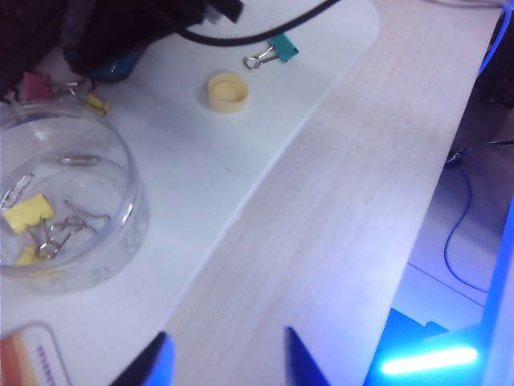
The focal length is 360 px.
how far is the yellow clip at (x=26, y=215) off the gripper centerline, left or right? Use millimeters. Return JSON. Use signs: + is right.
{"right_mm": -149}

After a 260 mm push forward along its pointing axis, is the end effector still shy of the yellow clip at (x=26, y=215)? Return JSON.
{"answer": false}

